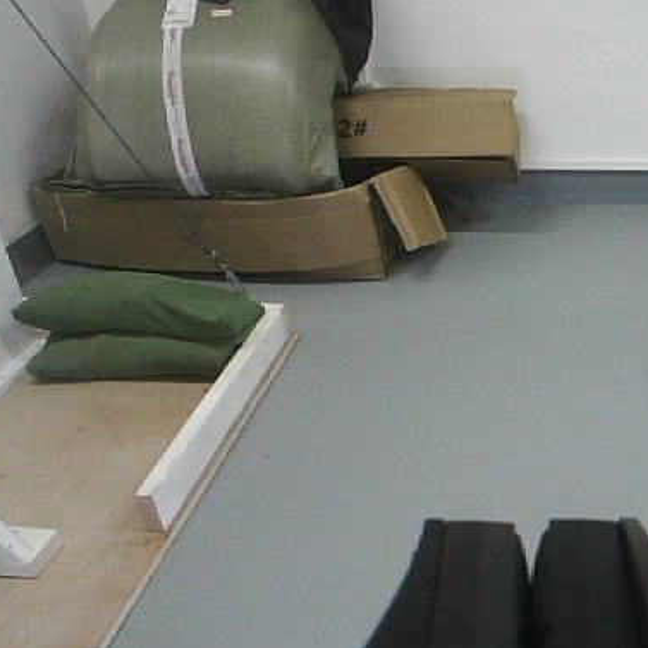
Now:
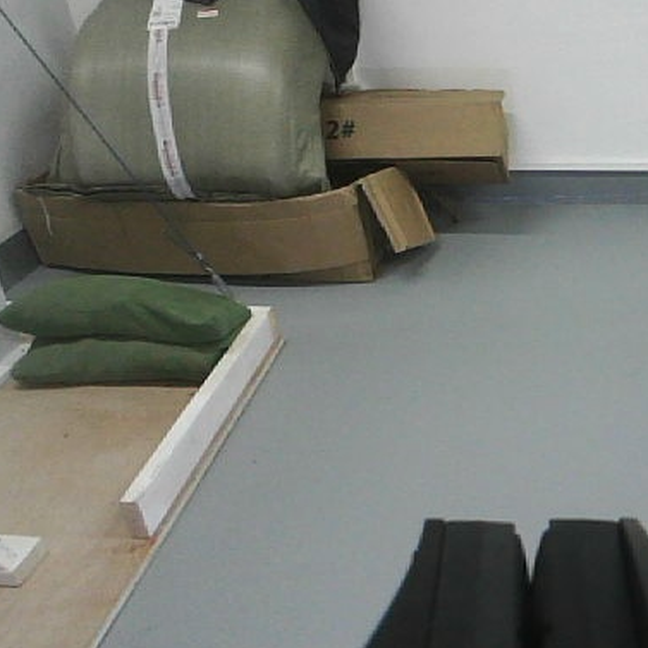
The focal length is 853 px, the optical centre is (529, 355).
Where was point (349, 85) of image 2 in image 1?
[362, 84]
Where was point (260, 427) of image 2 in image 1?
[272, 423]
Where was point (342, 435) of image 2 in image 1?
[354, 432]
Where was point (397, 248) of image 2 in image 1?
[409, 246]
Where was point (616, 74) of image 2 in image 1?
[628, 74]
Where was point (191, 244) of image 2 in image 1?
[205, 242]
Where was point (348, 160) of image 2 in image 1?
[360, 159]
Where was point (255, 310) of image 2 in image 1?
[268, 307]
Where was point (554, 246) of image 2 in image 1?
[565, 245]
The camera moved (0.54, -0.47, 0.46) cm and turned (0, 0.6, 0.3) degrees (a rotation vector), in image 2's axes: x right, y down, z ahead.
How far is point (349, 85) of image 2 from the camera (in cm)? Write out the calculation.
Same point in image 1: (362, 84)
Lens distortion: small
With the camera's turn undone = (362, 84) rotated by (0, -0.6, -0.3) degrees = (351, 84)
Parallax in x = 351 - 349 = 2 px, too small to triangulate
Depth by eye ~ 248.4 cm
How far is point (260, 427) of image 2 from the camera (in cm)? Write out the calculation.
Same point in image 1: (272, 423)
Lens distortion: small
With the camera's turn undone = (272, 423) rotated by (0, -0.6, -0.3) degrees = (263, 425)
Parallax in x = 263 - 260 = 3 px, too small to triangulate
Depth by eye ~ 167.8 cm
